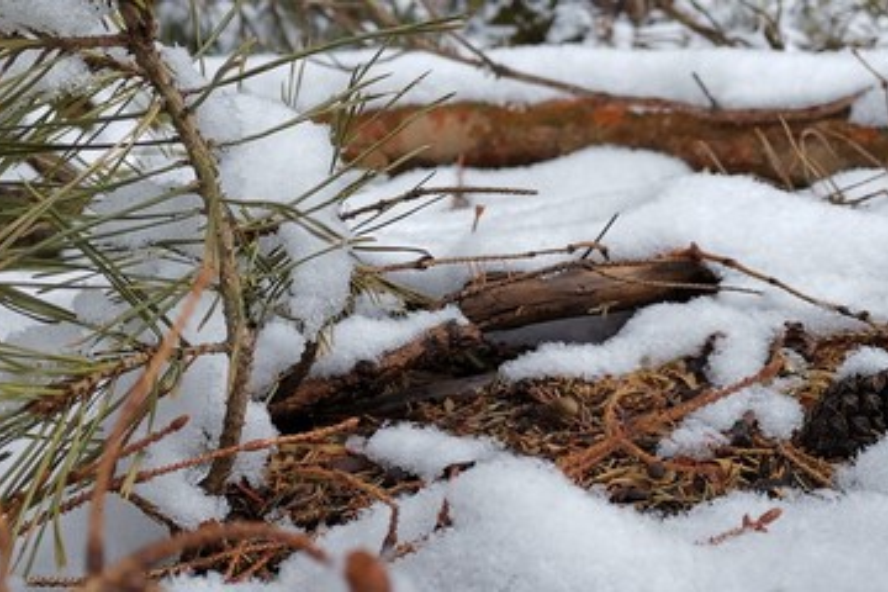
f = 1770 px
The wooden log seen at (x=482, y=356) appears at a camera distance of 55.4 cm.
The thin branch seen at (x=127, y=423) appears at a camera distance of 34.3 cm.
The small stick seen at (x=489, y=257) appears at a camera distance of 53.6 cm.
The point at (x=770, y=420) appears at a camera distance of 50.4 cm.
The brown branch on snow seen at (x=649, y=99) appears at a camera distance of 81.0 cm.
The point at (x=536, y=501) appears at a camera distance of 43.1 cm.
